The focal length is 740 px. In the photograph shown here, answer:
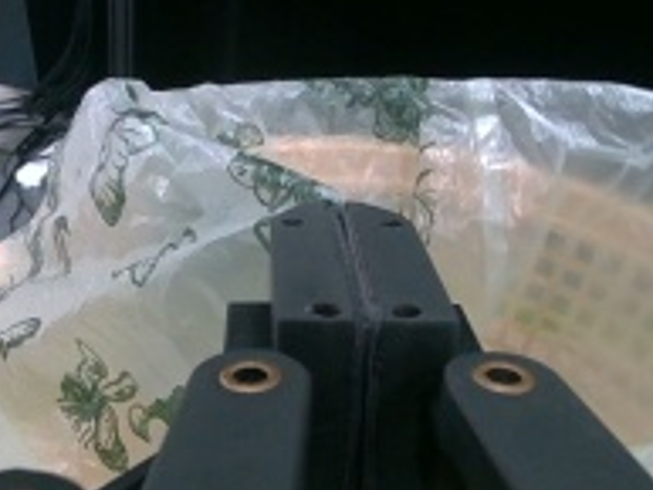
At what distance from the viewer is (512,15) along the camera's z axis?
1.273 m

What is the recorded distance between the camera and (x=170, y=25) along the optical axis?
1.711 m

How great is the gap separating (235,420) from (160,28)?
1.751m

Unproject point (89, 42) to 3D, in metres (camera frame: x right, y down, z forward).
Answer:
(-0.617, -0.526, 1.908)

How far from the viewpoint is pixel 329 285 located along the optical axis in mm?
97

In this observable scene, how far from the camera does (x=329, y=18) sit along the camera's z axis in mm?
1550

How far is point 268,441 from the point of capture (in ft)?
0.221

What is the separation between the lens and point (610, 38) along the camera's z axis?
116.6cm

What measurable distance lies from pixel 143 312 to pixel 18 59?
199.9 cm

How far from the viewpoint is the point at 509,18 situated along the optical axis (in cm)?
128.1

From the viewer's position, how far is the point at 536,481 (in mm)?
64

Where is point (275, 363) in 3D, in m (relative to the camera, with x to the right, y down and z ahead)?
(-0.006, 0.013, 0.081)

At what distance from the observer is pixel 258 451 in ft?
0.216

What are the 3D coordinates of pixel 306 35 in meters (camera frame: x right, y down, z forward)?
(-0.046, -0.448, 1.600)
